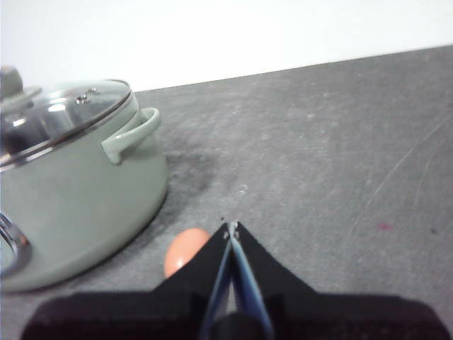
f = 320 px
To move the lid seen at (24, 110) toward the frame edge it is already nearest, should the wrist yaw left or right?
Answer:
right
Suppose the lid seen at (24, 110) is rotated so it points at the egg seen at (189, 241). Does it then point right or left in the camera's view?
Answer:
right
With pixel columns counted from the left edge, is the pot seen at (83, 173)'s column minus the centre column positive or negative?
Answer:
negative
Sharing only one half of the picture, left or right, which half would mostly leave out the pot seen at (83, 173)?
Answer:
right
